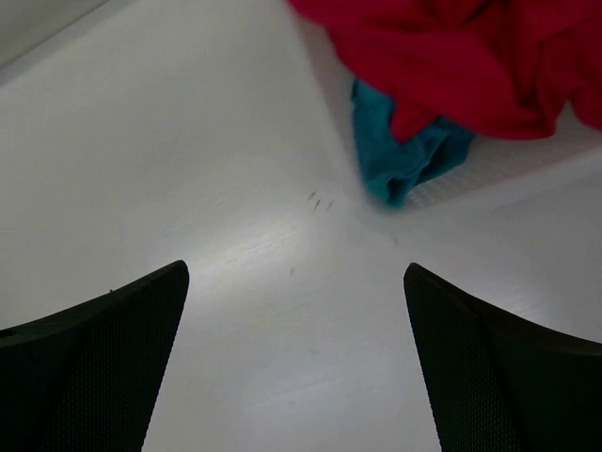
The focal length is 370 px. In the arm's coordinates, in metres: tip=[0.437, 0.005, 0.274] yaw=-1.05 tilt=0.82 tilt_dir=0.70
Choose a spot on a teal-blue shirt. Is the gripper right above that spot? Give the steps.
Teal-blue shirt: pixel (404, 155)
Where the gripper would land: (349, 224)
Gap right in the picture ≈ 0.054 m
Gap up in the picture ≈ 0.067 m
Picture right, in the arm's axes = (cos(yaw), sin(yaw)) = (cos(-1.05), sin(-1.05)) = (0.498, -0.867)
Picture up, in the arm's axes = (-sin(yaw), cos(yaw)) = (0.867, 0.498)
Move = gap right · picture right + gap up · picture up = 0.054 · (0.498, -0.867) + 0.067 · (0.867, 0.498) = (0.085, -0.013) m
New position = tip + move = (0.437, 0.005) + (0.085, -0.013) = (0.522, -0.008) m
Length of the move = √(0.085² + (-0.013)²) = 0.086 m
Lined up (within 0.02 m)? 0.086 ≥ 0.02, so no
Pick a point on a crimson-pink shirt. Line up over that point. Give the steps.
Crimson-pink shirt: pixel (470, 56)
Where the gripper would land: (349, 224)
Gap right in the picture ≈ 0.100 m
Gap up in the picture ≈ 0.136 m
Picture right, in the arm's axes = (cos(yaw), sin(yaw)) = (cos(-1.05), sin(-1.05)) = (0.498, -0.867)
Picture up, in the arm's axes = (-sin(yaw), cos(yaw)) = (0.867, 0.498)
Move = gap right · picture right + gap up · picture up = 0.100 · (0.498, -0.867) + 0.136 · (0.867, 0.498) = (0.168, -0.019) m
New position = tip + move = (0.437, 0.005) + (0.168, -0.019) = (0.605, -0.014) m
Length of the move = √(0.168² + (-0.019)²) = 0.169 m
Lined up already (within 0.02 m)? 0.169 ≥ 0.02, so no
